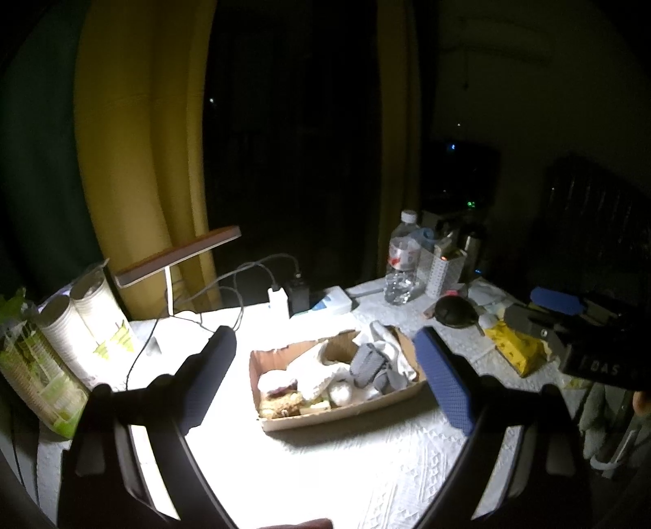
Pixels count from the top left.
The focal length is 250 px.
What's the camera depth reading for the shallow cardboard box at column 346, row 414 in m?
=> Its depth is about 0.316 meters.
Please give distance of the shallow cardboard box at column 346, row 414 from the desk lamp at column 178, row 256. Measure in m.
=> Around 0.307 meters, point to point.
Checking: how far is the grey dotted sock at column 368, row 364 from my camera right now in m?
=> Somewhere near 0.373 meters.
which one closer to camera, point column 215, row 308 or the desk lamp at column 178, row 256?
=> It looks like the desk lamp at column 178, row 256 is nearer.
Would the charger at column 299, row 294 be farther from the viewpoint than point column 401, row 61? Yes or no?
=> no
